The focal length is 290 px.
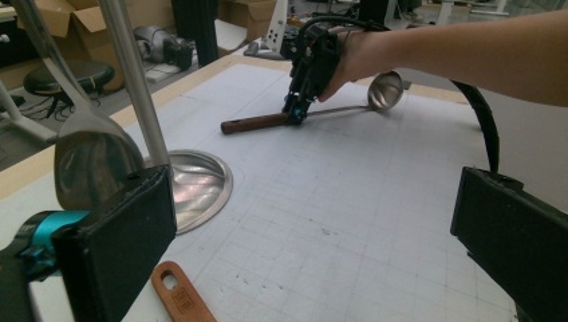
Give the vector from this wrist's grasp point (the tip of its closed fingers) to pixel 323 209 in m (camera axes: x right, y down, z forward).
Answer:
(0.033, 0.046, 0.202)

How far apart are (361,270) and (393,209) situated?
8.8 cm

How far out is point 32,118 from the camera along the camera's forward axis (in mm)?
1700

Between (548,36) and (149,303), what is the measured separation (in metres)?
0.444

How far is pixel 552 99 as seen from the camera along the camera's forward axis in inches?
12.18

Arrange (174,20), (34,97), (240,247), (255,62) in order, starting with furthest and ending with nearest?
(174,20) → (34,97) → (255,62) → (240,247)

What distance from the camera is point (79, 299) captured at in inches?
2.12

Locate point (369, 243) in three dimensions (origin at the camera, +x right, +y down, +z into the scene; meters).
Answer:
(0.082, 0.080, 0.281)

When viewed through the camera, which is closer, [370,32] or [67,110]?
[370,32]

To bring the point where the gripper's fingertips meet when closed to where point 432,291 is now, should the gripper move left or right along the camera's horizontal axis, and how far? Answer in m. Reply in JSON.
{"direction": "right", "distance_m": 0.115}

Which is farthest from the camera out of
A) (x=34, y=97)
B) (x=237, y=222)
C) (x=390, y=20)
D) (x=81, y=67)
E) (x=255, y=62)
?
(x=390, y=20)

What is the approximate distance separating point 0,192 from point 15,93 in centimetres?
228.2

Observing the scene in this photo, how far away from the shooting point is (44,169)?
14.60 inches

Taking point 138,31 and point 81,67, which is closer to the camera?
point 81,67

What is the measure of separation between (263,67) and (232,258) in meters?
0.506

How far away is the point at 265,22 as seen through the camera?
2701 millimetres

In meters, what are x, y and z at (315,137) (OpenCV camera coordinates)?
(0.046, -0.034, 0.428)

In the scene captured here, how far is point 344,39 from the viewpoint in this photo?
1.302 ft

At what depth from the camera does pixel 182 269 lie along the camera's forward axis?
0.257m

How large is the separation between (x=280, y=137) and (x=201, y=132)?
11.9 cm

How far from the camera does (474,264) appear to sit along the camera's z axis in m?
0.264

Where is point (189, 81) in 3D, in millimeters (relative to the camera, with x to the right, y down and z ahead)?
(-196, -165, 601)

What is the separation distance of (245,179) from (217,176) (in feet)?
0.111

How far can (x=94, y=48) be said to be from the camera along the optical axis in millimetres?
1793

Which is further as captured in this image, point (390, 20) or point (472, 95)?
point (390, 20)

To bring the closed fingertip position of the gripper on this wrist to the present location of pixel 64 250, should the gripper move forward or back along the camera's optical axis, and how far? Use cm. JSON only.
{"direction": "back", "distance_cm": 6.2}

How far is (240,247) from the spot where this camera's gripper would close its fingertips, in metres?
0.186
